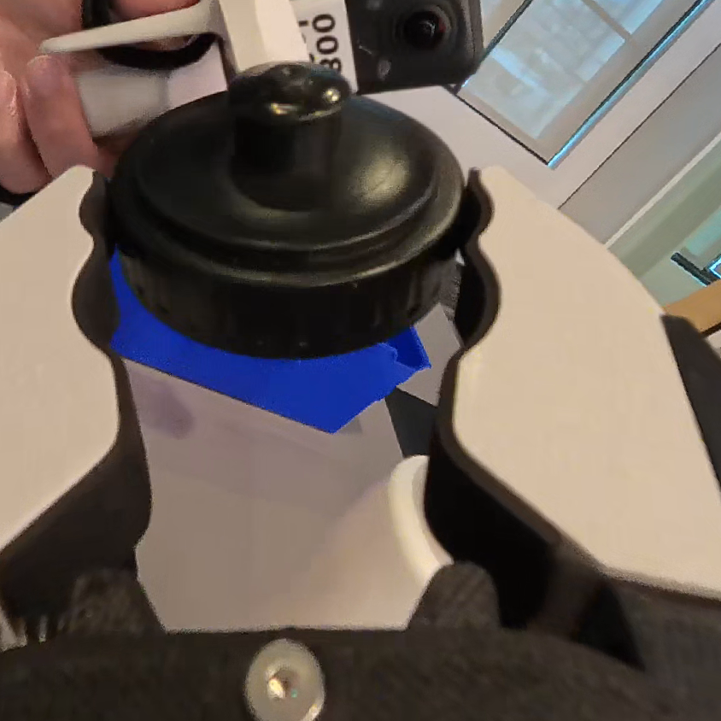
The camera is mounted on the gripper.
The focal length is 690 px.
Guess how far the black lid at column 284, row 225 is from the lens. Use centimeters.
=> Roughly 10.9 cm.
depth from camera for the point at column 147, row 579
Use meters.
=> I'd estimate 0.375 m.
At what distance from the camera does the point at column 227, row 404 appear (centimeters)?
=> Somewhere near 50.9 cm.
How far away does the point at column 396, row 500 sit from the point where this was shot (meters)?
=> 0.230 m from the camera.
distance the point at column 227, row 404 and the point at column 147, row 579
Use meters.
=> 0.156 m
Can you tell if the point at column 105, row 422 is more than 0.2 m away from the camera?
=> no
